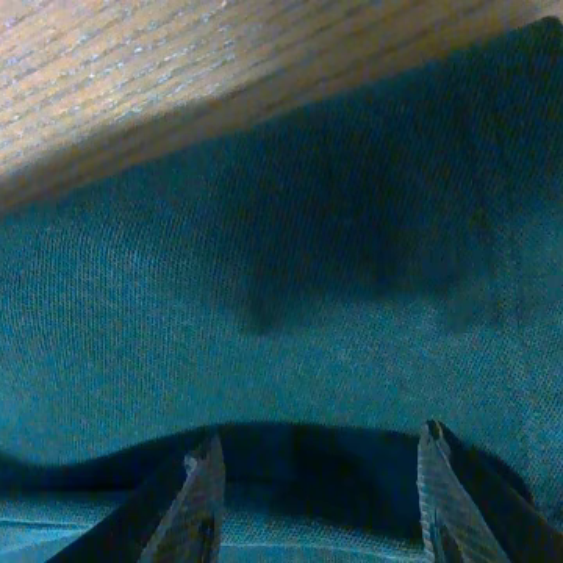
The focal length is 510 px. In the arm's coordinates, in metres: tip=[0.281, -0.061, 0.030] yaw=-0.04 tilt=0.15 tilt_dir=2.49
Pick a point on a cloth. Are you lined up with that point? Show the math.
Cloth: pixel (316, 274)
Spot straight below the gripper: (336, 363)
Offset right in the picture: about -0.005 m
Offset up in the picture: about 0.025 m
Picture right, in the arm's axes = (cos(yaw), sin(yaw)) = (cos(-0.04), sin(-0.04)) = (0.999, -0.040)
Picture up, in the arm's axes = (-sin(yaw), cos(yaw)) = (0.040, 0.999)
Move = offset right * picture right + offset up * picture up = -0.005 * (0.999, -0.040) + 0.025 * (0.040, 0.999) = (-0.004, 0.025) m
New position = tip + move = (0.281, -0.061) + (-0.004, 0.025) = (0.277, -0.036) m
Distance to move = sqrt((-0.004)^2 + 0.025^2) = 0.025 m
Lined up (within 0.02 m)? 0.025 >= 0.02, so no
